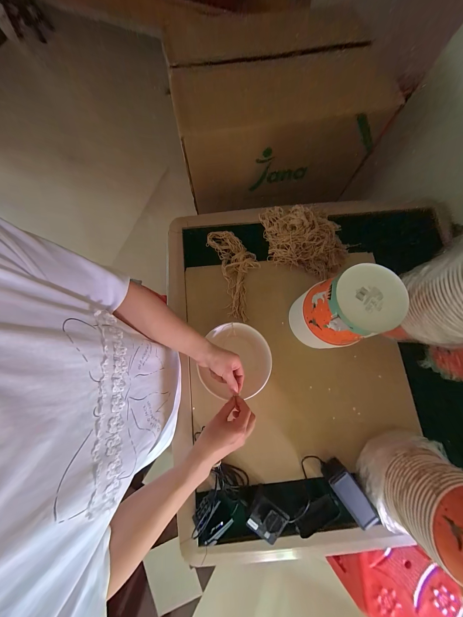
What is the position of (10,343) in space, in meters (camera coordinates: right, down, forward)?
(-0.187, 0.029, 0.176)

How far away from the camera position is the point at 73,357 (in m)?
0.223

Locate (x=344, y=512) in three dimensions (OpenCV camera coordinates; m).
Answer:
(0.270, 0.489, 0.497)

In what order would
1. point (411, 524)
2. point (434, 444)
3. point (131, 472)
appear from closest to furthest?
point (131, 472)
point (411, 524)
point (434, 444)

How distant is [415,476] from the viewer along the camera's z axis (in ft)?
1.350

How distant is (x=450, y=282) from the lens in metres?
0.354

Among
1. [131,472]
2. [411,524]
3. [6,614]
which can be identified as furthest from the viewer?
[411,524]

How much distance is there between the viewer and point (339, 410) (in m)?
0.561

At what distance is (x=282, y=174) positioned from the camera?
2.543ft

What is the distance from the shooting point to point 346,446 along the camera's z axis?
0.531 metres

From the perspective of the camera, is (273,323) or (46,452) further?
(273,323)

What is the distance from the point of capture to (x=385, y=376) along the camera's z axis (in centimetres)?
57.7

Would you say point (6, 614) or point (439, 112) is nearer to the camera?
point (6, 614)

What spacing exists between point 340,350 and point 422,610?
793 mm

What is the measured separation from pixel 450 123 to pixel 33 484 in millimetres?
1174

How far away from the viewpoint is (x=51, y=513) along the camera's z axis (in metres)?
0.183

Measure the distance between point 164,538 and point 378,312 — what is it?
1048 millimetres

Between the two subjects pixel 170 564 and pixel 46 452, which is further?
pixel 170 564

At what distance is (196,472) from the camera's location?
0.333 m

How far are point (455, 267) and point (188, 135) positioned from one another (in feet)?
2.244

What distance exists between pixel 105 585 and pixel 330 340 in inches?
20.40

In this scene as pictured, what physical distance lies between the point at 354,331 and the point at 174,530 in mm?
971

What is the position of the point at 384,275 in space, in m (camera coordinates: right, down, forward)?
(0.278, -0.059, 0.377)
